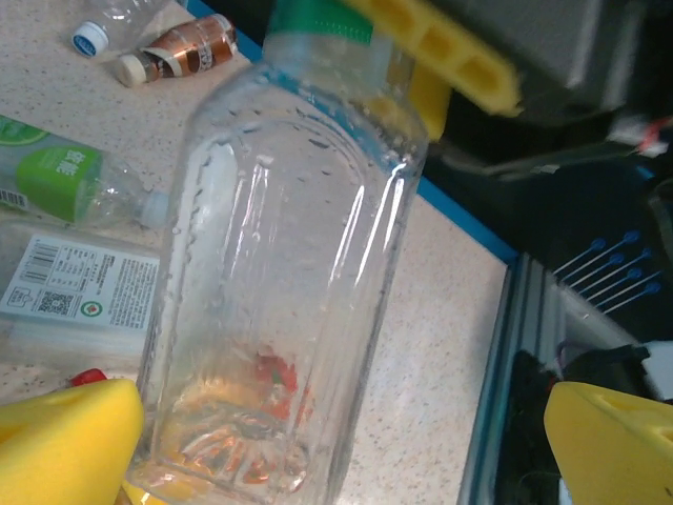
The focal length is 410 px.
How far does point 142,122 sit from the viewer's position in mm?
450

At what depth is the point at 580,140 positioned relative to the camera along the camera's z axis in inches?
3.86

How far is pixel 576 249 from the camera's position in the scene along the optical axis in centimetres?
63.5

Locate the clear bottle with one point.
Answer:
(285, 264)

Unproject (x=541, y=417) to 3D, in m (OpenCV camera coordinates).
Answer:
(0.217, 0.175, 0.430)

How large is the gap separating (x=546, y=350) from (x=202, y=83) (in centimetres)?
58.2

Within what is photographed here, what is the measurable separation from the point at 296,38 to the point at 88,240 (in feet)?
0.86

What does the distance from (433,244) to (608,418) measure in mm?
510

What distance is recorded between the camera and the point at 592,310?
2.191 feet

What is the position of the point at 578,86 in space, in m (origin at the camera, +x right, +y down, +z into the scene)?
(0.047, -0.032, 0.079)

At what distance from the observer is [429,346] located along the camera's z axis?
0.46 m

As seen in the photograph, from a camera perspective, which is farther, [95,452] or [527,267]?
[527,267]

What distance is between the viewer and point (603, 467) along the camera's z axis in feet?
0.24

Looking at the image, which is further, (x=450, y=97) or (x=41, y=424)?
(x=450, y=97)

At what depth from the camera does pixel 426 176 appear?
677mm

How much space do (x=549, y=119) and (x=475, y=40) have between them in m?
0.03

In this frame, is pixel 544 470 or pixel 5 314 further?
pixel 544 470

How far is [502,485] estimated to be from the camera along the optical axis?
381 millimetres
